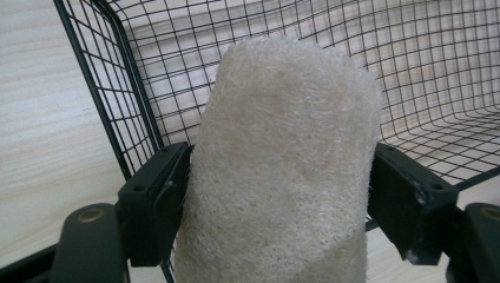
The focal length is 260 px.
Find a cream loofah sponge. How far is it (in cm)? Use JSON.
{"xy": [283, 165], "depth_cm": 7.4}
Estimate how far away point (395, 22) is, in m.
0.21
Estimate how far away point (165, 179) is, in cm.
7.6
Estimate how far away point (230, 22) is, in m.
0.18
